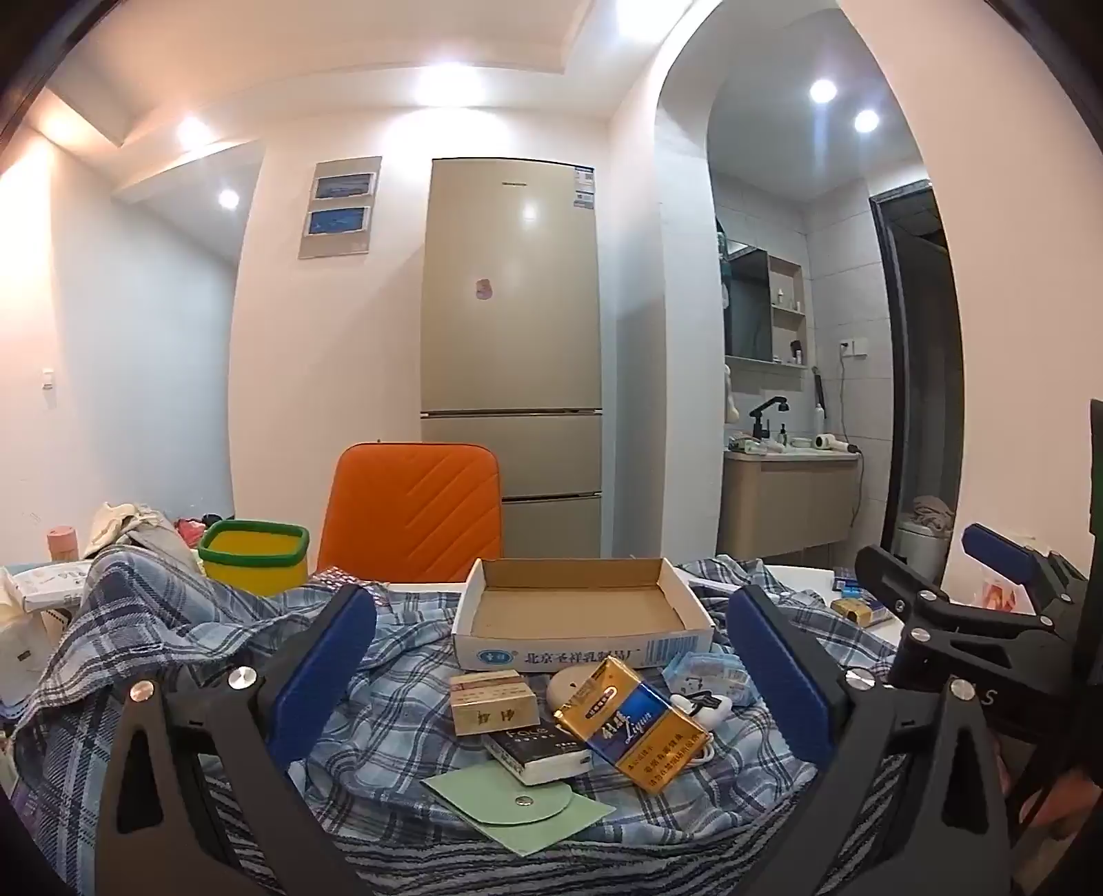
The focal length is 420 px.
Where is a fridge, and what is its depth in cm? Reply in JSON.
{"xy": [511, 328], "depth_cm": 115.3}
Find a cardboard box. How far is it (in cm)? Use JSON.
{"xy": [488, 701], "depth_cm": 24.1}
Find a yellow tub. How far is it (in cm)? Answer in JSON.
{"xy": [247, 542], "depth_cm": 43.0}
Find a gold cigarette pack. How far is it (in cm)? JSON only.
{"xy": [626, 723], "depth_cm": 22.3}
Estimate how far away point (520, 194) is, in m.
1.106
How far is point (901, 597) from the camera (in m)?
0.112
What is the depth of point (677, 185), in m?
1.286
